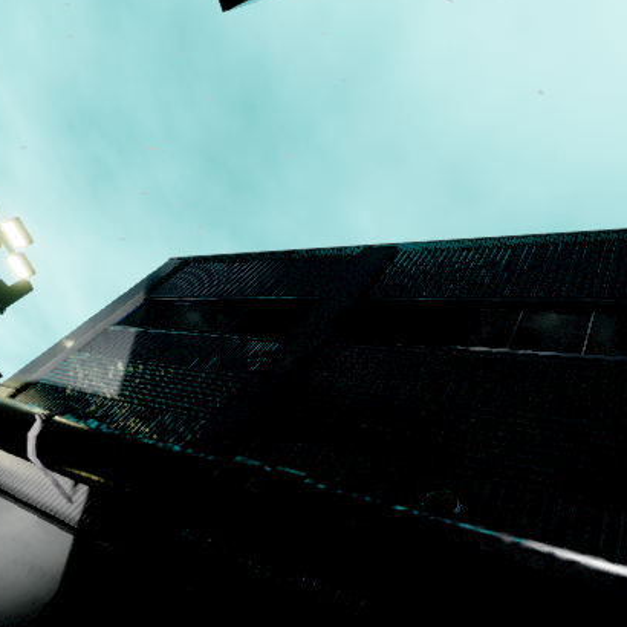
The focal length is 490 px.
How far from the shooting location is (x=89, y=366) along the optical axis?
12906 millimetres

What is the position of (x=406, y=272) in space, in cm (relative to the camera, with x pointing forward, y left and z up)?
(1247, -220, 94)

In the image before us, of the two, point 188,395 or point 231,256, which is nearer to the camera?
point 188,395

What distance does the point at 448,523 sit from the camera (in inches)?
173

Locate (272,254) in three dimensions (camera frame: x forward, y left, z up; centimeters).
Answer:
(1571, 134, 180)

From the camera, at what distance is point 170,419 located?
969 cm

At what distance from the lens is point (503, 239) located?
12089 mm

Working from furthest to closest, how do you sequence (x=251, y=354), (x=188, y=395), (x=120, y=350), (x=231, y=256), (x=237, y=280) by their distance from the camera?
(x=231, y=256) → (x=237, y=280) → (x=120, y=350) → (x=251, y=354) → (x=188, y=395)

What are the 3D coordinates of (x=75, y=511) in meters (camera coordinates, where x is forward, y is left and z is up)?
(8.00, 4.25, -3.51)

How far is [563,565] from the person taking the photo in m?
3.81

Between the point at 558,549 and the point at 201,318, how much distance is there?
11294 mm

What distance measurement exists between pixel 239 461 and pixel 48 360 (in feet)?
33.9

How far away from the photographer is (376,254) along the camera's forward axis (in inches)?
526

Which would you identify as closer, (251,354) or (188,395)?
(188,395)

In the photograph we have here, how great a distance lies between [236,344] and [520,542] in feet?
27.9

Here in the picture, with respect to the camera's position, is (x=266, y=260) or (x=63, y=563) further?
(x=266, y=260)

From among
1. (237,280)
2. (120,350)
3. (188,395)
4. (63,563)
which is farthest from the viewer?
(237,280)

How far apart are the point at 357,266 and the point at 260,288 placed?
2.89m

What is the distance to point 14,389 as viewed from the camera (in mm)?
12549

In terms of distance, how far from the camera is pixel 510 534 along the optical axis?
4242 mm

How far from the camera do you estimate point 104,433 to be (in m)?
7.09

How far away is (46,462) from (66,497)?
1.06 meters

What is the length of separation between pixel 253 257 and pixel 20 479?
9.54 metres
